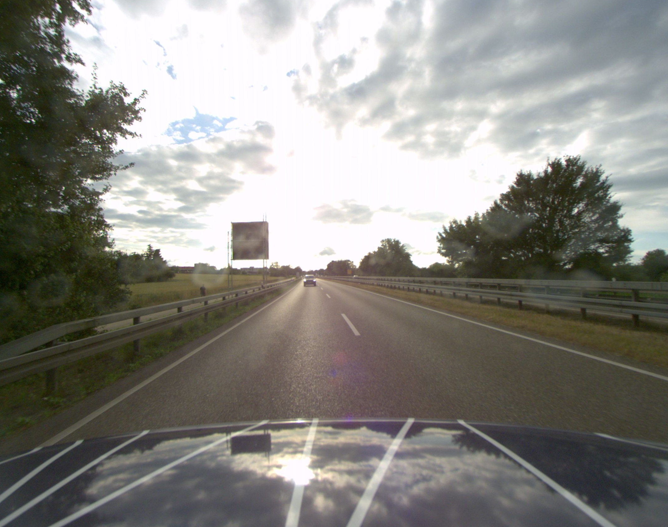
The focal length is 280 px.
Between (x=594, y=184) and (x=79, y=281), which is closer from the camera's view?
(x=79, y=281)

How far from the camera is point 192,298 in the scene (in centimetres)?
2812

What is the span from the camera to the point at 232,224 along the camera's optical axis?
26.9 meters

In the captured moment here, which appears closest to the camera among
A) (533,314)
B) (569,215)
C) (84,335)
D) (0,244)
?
(84,335)

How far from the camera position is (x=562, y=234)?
23.7 meters

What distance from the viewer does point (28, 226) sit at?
534 cm

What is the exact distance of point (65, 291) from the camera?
6273 mm

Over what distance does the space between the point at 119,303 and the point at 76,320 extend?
1555 millimetres

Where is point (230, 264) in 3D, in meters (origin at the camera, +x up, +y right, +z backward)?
(-0.09, -9.82, -25.76)

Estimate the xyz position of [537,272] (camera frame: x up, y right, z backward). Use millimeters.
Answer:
(-896, 18352, -27065)

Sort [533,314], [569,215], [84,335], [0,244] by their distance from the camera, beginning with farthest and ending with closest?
[569,215], [533,314], [0,244], [84,335]

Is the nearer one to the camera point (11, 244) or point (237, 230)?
point (11, 244)

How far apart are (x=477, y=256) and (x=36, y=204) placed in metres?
36.6

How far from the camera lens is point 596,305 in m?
8.29

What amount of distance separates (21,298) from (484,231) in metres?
37.7

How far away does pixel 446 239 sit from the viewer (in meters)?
38.0

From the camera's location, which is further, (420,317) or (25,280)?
(420,317)

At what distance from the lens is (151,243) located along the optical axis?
69.6 meters

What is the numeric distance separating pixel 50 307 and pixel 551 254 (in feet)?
107

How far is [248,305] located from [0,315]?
1102 centimetres

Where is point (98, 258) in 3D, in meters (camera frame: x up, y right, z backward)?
(0.11, -5.63, -6.35)

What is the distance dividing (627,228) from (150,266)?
240 ft

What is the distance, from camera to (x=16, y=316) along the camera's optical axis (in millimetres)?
5058
